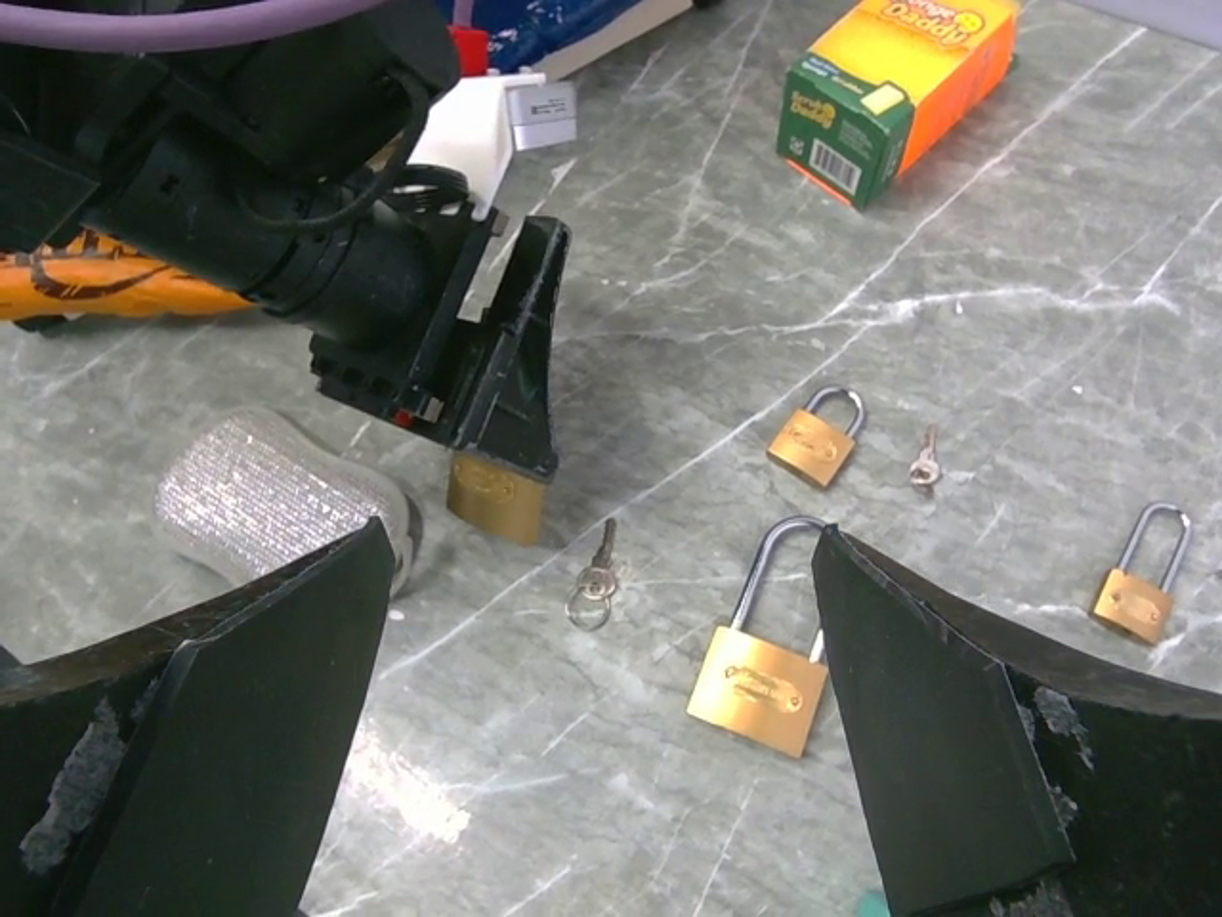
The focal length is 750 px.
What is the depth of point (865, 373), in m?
0.422
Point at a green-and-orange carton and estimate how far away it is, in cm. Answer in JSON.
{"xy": [898, 71], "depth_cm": 41.0}
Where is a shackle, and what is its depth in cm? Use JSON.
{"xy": [795, 524], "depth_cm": 38.9}
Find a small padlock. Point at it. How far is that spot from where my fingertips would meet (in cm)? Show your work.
Where the fingertips would meet: pixel (598, 548), depth ≈ 14.9 cm
Small padlock: pixel (808, 447), depth ≈ 39.7 cm
Forward = object depth - fingertip depth = 39.7 - 14.9 = 24.8 cm
Right of the fingertips ≈ 10.2 cm
Down from the fingertips ≈ -2.2 cm
Total distance = √(forward² + right² + down²) = √(24.8² + 10.2² + (-2.2)²) = 26.9 cm
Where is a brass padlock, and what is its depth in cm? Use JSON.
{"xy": [757, 688], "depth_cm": 35.3}
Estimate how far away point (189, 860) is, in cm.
8.3
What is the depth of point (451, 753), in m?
0.370
